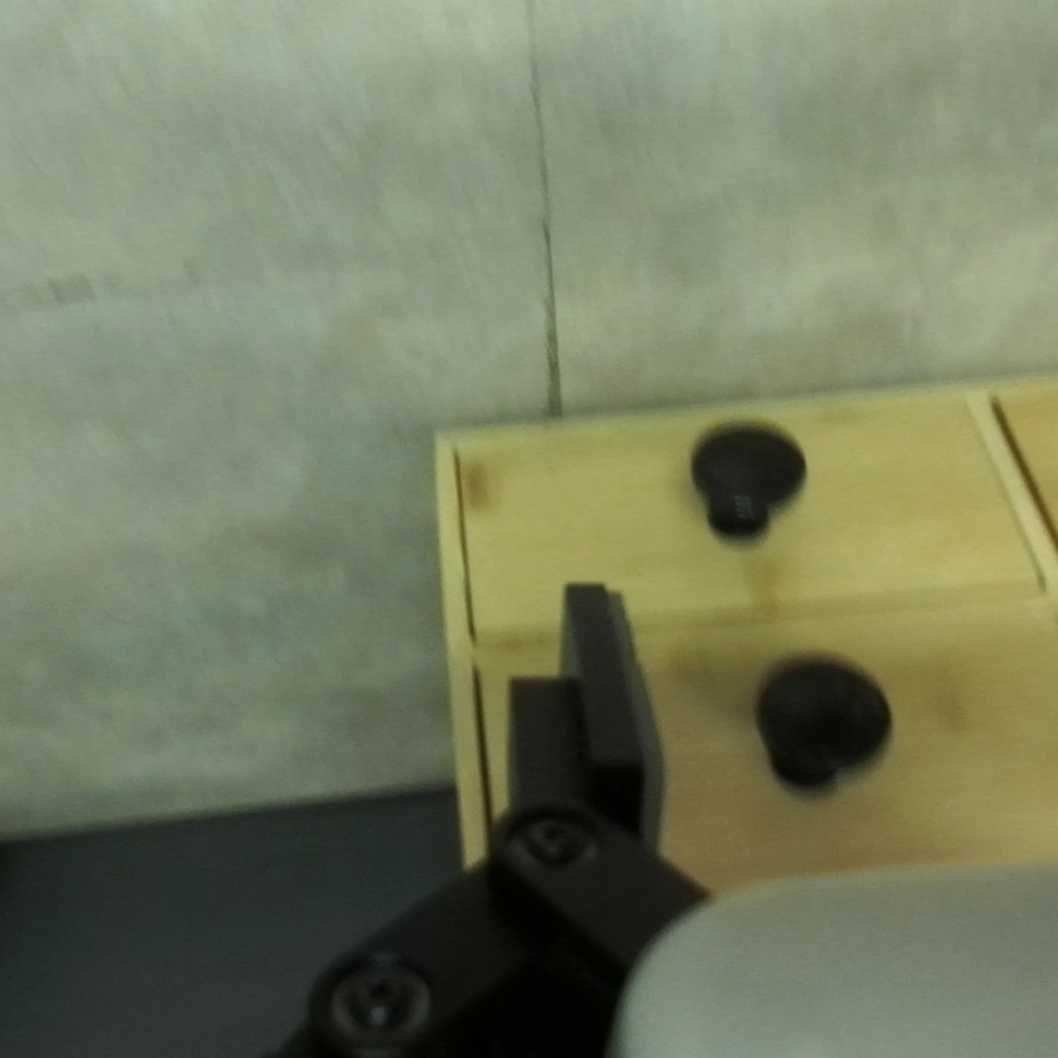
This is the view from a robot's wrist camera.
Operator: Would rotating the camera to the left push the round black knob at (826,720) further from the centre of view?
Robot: yes
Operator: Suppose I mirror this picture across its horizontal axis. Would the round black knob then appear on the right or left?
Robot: right
